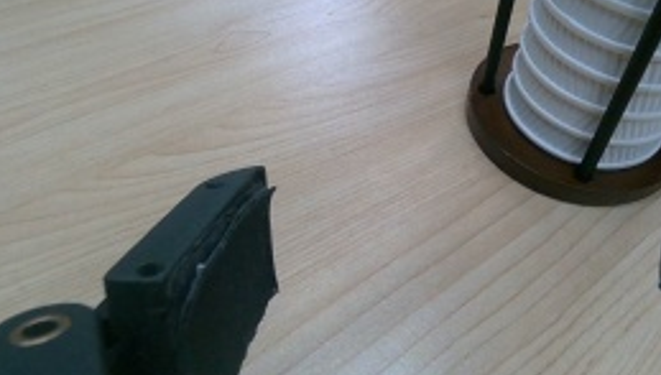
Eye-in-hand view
From where the camera is, is the spot at (598, 184) the more distant one compared to the spot at (11, 325)?

yes

From where the camera is, is the spot at (475, 274) the more distant one compared to the spot at (29, 164)?

no

From where the camera is, is the spot at (358, 164) the more distant one compared to the spot at (90, 302)?

yes

